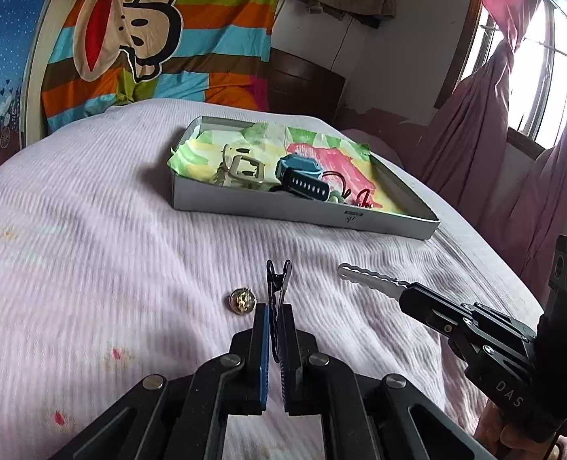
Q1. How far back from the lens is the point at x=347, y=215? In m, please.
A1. 0.253

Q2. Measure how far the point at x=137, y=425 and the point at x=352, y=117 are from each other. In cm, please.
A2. 187.6

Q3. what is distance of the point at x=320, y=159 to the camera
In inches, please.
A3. 16.6

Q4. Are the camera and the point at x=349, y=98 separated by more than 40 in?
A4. yes

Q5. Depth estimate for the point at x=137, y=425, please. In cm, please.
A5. 4.0

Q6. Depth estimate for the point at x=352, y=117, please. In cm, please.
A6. 161.8

